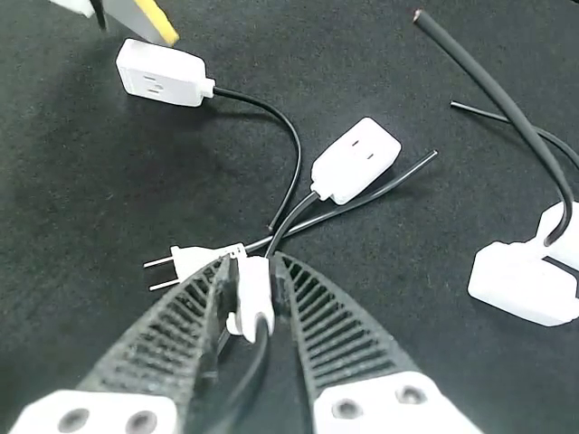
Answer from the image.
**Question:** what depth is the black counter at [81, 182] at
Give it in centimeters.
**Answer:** 23.6 centimeters, roughly.

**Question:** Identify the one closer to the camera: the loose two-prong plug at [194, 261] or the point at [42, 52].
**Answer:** The loose two-prong plug at [194, 261] is closer.

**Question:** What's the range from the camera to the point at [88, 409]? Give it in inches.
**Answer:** Its depth is about 2.9 inches.

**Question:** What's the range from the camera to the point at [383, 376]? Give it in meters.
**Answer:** Approximately 0.083 meters.

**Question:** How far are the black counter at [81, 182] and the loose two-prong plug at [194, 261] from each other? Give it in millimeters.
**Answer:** Approximately 85 millimeters.

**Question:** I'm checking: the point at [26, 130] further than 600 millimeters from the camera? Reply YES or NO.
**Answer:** NO

